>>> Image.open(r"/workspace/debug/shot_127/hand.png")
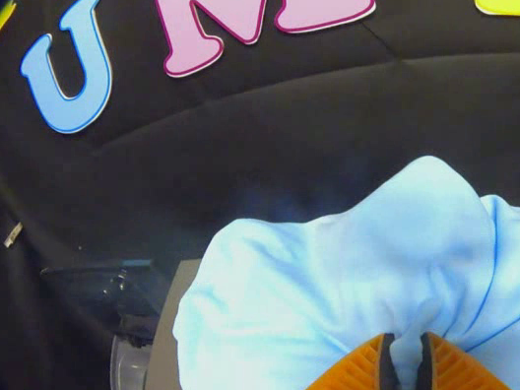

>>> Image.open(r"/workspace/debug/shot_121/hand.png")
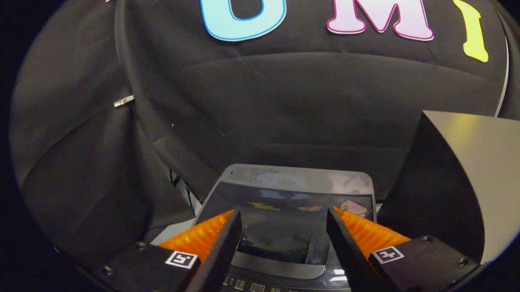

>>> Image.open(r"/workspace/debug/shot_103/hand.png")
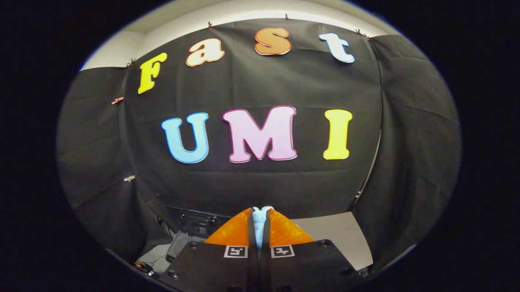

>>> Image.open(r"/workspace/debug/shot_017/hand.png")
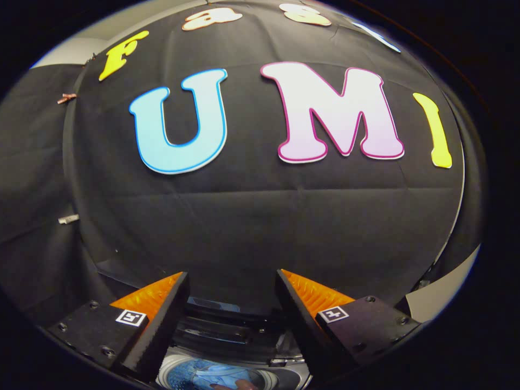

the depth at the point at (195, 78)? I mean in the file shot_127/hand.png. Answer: 0.514 m
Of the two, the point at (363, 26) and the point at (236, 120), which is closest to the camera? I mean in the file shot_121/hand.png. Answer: The point at (363, 26)
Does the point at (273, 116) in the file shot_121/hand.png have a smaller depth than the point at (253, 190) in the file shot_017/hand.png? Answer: No
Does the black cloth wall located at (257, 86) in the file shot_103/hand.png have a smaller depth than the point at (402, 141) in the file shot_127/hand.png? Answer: No
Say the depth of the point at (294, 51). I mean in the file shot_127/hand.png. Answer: 0.444 m
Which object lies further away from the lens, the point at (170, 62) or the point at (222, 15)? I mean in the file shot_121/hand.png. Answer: The point at (170, 62)
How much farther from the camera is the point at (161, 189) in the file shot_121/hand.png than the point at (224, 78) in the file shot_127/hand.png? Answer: 0.570 m
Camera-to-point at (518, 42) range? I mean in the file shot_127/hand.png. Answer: 0.314 m
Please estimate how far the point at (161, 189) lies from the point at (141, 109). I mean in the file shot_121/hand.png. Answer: 0.596 m
